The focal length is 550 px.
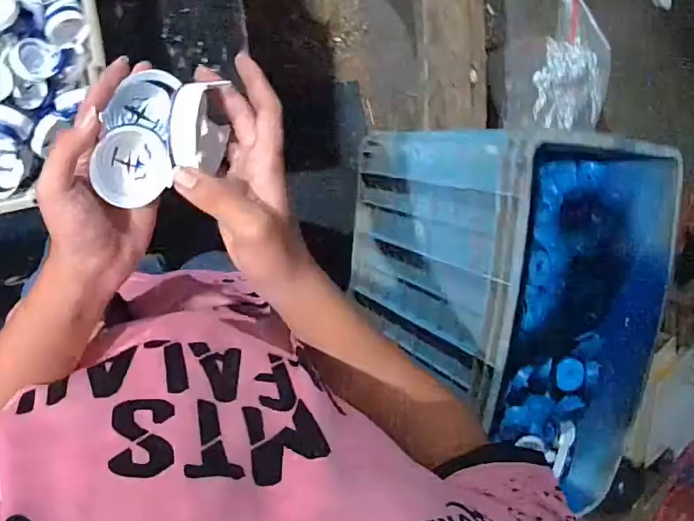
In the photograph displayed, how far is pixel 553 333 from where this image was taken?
2.896 ft

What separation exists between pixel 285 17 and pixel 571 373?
1.114m

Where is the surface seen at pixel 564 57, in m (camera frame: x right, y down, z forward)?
(0.784, -0.637, 1.680)

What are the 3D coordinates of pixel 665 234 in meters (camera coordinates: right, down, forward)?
(0.533, -0.019, 0.786)

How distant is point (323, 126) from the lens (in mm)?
1500

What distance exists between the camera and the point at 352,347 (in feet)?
1.292

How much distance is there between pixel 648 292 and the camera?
0.811 meters

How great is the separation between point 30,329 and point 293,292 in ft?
0.621

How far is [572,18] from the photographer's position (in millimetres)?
1708

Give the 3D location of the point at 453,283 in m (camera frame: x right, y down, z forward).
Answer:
(0.136, 0.030, 0.681)

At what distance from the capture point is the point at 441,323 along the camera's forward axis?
707mm

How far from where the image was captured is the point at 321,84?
1452mm

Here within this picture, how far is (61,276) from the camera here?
34.1 cm

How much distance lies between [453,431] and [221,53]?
0.679 metres

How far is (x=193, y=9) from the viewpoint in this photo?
0.792 meters
